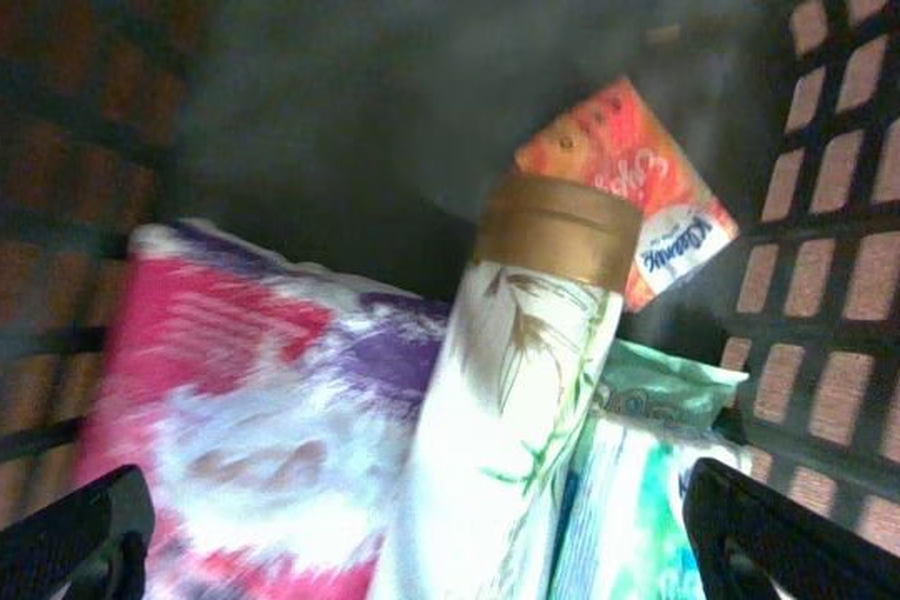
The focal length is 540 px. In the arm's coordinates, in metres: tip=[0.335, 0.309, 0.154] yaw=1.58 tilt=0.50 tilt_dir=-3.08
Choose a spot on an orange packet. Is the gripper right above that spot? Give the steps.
Orange packet: pixel (607, 149)
Where the gripper would land: (424, 430)
Error right in the image ≈ 0.064 m
Error up in the image ≈ 0.093 m
Image right, in the arm's axes = (cos(yaw), sin(yaw)) = (cos(1.58), sin(1.58)) = (-0.009, 1.000)
Image up, in the arm's axes = (-sin(yaw), cos(yaw)) = (-1.000, -0.009)
Move = error right × image right + error up × image up = 0.064 × (-0.009, 1.000) + 0.093 × (-1.000, -0.009) = (-0.094, 0.063) m
Target = tip + move = (0.335, 0.309) + (-0.094, 0.063) = (0.241, 0.372) m
Length of the move = √((-0.094)² + 0.063²) = 0.113 m
Lined up (within 0.02 m)? 0.113 ≥ 0.02, so no
